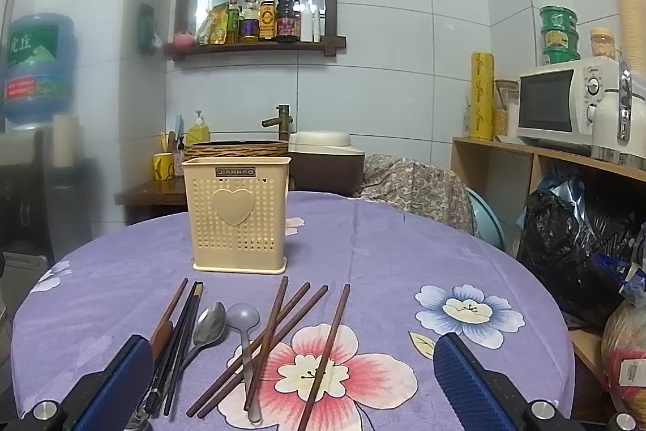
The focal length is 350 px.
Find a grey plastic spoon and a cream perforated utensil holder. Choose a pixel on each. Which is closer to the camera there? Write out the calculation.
Grey plastic spoon: pixel (243, 325), depth ≈ 34.9 cm
Cream perforated utensil holder: pixel (238, 222), depth ≈ 45.8 cm
Depths: 34.9 < 45.8
Closer: grey plastic spoon
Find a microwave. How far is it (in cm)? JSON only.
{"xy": [569, 104], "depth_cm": 67.9}
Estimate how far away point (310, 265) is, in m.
0.512
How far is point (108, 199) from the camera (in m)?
1.139
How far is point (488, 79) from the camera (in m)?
1.090
